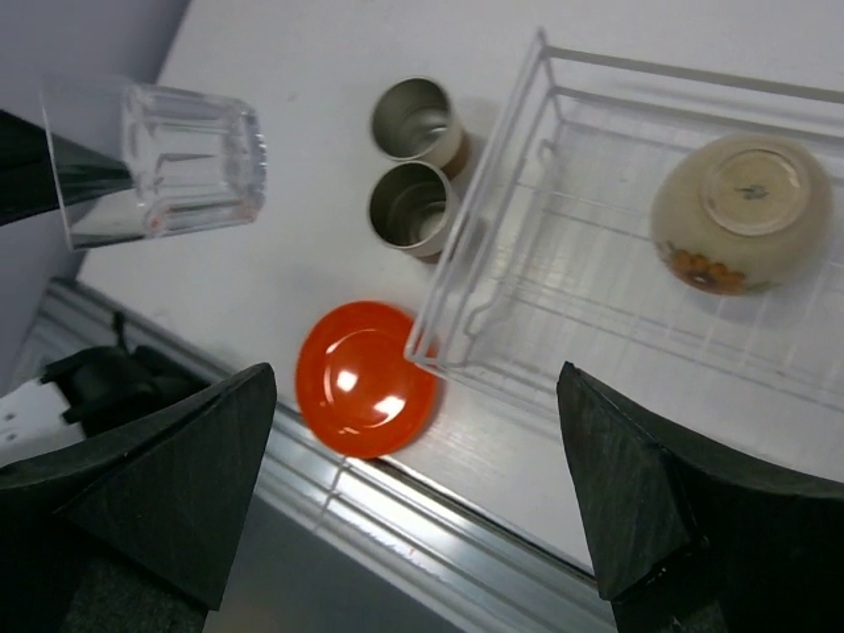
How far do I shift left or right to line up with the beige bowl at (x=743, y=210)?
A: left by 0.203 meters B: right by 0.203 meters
B
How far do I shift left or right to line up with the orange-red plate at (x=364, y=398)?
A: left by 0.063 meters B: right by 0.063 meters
A
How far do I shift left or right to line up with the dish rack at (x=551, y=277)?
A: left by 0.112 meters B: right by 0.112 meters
B
